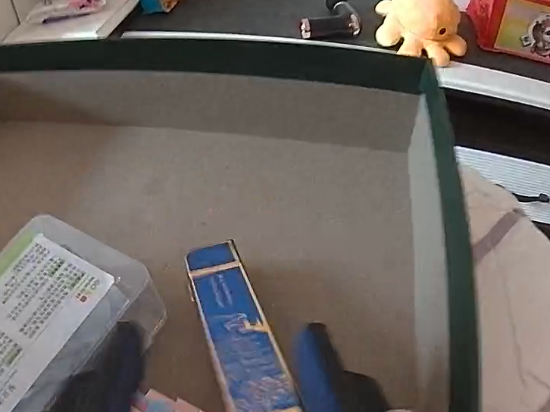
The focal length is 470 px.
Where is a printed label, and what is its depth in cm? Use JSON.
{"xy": [32, 322], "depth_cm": 14.1}
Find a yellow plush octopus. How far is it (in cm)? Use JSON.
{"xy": [418, 16], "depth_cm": 79.0}
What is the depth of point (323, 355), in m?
0.099
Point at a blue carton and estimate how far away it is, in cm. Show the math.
Location: (242, 330)
Endpoints: (207, 347), (270, 329)
Apparent size = √((270 - 207)² + (347 - 329)²) = 66 px
Physical size ≈ 2.1 cm
Depth = focal length · physical size / apparent size = 470 · 2.1 / 66 = 15.0 cm
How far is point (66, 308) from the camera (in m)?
0.143
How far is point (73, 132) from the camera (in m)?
0.251
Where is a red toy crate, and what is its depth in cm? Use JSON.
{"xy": [539, 20], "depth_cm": 75.8}
